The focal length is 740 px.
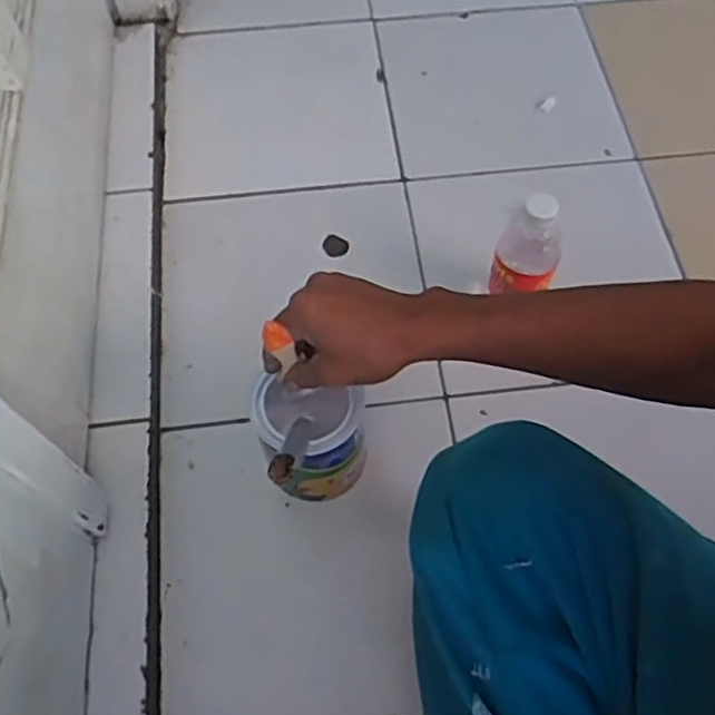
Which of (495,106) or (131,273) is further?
(495,106)

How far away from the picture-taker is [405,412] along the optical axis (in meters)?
0.78

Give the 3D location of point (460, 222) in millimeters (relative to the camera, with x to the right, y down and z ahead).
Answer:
(128, -168, 918)

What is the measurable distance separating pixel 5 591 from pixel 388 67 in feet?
2.68

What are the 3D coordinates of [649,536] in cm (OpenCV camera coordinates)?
(18.8, 11.5, 47.1)

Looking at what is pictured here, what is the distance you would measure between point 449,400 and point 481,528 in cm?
32.8

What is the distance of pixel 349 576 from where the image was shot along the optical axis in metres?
0.71

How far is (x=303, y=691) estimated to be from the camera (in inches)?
25.77

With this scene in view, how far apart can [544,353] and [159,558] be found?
414 mm

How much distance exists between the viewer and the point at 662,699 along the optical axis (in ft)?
1.47

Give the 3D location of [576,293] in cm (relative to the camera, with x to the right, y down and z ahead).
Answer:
(15.2, -4.5, 51.3)

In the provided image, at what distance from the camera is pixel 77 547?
64.7cm

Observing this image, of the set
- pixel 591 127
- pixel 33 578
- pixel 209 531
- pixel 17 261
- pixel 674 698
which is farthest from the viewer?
pixel 591 127

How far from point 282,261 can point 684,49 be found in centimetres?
72.7

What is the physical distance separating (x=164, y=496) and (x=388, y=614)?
248 mm

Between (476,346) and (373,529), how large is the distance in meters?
0.28

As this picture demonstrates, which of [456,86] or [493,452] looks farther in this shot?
[456,86]

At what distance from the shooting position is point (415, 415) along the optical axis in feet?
2.55

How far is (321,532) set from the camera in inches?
28.61

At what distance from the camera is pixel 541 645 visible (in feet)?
1.47

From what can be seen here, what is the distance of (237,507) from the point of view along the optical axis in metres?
0.74

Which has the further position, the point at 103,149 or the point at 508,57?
the point at 508,57

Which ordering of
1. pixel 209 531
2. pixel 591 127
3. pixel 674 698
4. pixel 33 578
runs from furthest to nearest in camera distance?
pixel 591 127, pixel 209 531, pixel 33 578, pixel 674 698
